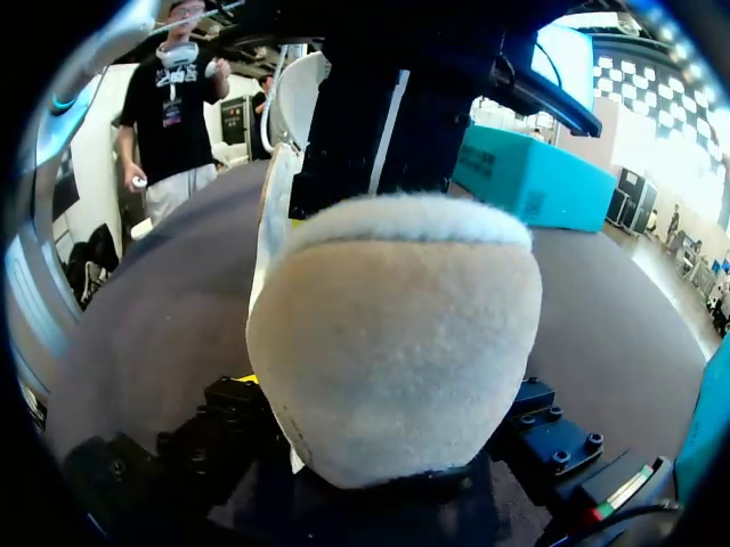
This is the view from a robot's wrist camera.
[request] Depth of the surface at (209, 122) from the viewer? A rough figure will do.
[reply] The depth is 277 cm.
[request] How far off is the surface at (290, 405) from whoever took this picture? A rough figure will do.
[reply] About 5 cm.
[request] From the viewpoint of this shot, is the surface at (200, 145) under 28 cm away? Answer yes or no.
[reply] no
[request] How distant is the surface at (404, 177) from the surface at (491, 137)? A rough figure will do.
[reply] Close to 38 cm.
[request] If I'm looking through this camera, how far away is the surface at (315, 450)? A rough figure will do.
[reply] I'd estimate 5 cm.
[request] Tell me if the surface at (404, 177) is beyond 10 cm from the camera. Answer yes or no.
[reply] no
